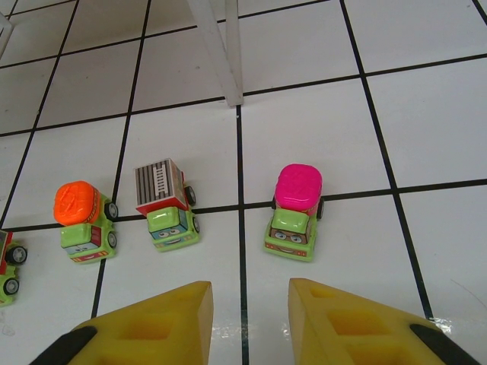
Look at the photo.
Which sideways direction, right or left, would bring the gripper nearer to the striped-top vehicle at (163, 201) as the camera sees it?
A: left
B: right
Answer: A
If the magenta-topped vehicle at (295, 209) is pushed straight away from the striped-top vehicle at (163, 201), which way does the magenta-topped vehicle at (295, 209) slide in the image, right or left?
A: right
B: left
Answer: A
